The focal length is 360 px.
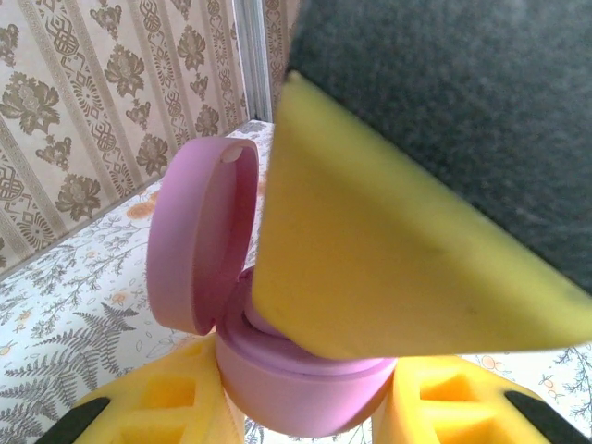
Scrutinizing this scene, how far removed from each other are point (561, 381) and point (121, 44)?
0.650 metres

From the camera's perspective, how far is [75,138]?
0.492 m

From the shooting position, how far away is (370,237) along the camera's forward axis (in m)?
0.036

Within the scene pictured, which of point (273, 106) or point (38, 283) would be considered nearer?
point (38, 283)

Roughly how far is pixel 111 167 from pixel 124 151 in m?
0.034

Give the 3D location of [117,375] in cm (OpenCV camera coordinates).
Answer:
(-16.4, 13.8, 32.3)

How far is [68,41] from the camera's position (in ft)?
1.484

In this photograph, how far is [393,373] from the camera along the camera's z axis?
0.068m

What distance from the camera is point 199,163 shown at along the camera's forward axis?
61mm

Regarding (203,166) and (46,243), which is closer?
(203,166)

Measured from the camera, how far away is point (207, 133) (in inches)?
28.21

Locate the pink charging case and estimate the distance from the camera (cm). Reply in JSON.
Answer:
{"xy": [304, 375], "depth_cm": 5.9}

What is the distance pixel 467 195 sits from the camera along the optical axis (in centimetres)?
3.1

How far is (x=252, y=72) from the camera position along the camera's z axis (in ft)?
2.466

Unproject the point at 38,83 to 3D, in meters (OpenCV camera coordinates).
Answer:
(-0.318, -0.170, 0.435)

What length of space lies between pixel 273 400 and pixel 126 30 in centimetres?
59.7

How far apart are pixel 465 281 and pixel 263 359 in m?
0.039

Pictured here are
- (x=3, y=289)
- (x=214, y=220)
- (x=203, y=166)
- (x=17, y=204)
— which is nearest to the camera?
(x=203, y=166)
